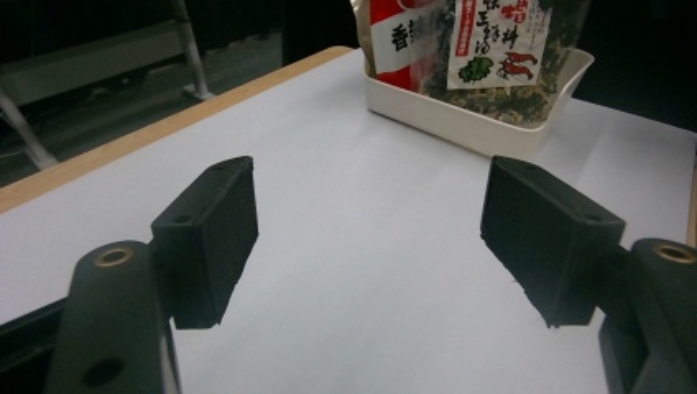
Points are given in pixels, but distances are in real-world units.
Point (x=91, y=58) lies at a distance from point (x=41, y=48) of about 0.31 meters.
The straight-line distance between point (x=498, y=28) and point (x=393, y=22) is 0.11 meters.
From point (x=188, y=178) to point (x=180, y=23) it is 1.57 meters.
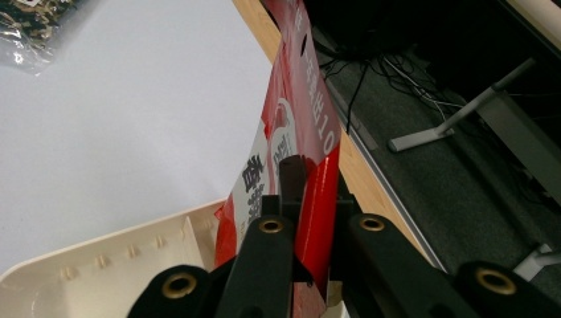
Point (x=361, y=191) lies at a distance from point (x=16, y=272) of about 0.39 meters.
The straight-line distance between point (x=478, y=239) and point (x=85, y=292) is 1.58 meters.
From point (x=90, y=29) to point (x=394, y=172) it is 1.31 meters.
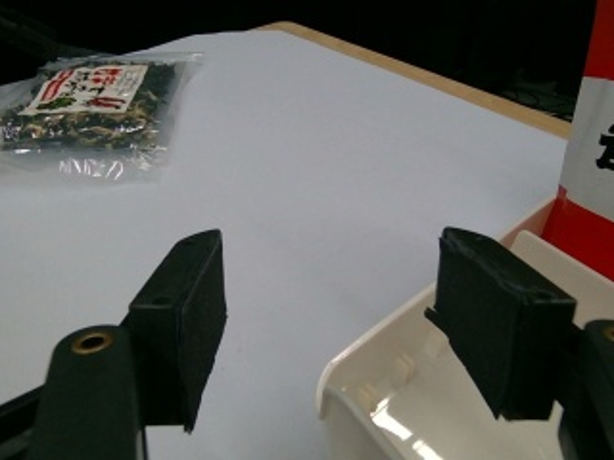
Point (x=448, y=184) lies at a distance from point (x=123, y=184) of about 0.27 meters.
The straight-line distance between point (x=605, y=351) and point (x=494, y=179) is 0.31 meters.
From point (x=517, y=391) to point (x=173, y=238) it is 0.26 meters.
